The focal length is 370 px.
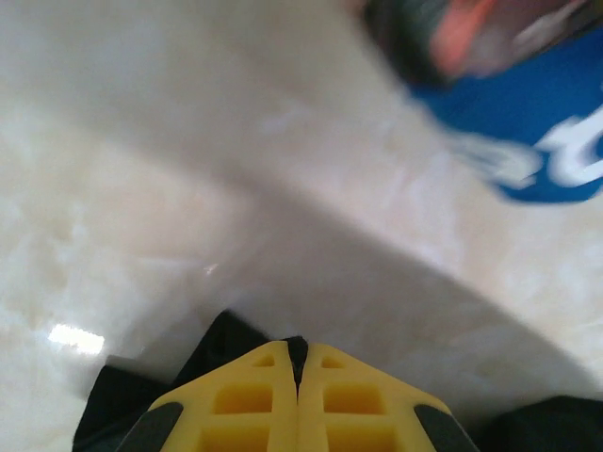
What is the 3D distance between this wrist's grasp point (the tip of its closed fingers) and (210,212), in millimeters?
63

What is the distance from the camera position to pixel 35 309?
12.8 cm

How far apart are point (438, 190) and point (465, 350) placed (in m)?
0.080

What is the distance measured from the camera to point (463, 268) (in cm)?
15.9

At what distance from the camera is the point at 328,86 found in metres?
0.127

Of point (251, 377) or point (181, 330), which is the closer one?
point (251, 377)

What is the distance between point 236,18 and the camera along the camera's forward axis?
0.116 metres

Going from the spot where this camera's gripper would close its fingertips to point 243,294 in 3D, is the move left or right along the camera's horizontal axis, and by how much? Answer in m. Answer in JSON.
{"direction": "left", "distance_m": 0.021}

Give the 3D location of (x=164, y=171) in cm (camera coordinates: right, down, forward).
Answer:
(-4.4, -1.9, 12.4)

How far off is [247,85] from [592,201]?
0.158 m

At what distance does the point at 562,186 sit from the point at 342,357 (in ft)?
0.265

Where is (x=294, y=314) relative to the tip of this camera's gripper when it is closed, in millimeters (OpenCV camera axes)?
(-1, 0, 55)

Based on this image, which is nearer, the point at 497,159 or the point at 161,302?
the point at 497,159

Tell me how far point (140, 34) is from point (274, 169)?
5.8 centimetres

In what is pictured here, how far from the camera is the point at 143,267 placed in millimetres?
131

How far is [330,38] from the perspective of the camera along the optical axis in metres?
0.123

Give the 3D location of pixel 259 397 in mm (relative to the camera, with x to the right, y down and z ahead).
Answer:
(-7, 33, 72)

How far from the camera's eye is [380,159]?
5.44 inches

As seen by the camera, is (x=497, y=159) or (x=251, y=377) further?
(x=497, y=159)

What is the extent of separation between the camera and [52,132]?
114 mm

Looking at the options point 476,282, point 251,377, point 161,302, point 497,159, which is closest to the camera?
point 251,377

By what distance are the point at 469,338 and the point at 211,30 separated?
0.166 meters

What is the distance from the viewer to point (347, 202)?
0.140 metres

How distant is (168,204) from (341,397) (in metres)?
0.087

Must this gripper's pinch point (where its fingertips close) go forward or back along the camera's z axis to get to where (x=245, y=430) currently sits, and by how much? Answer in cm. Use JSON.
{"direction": "back", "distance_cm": 3.5}

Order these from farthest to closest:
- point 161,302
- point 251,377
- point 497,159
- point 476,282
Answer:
point 476,282 → point 161,302 → point 497,159 → point 251,377

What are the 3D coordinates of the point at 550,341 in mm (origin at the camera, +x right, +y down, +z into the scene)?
(127, 56, 183)
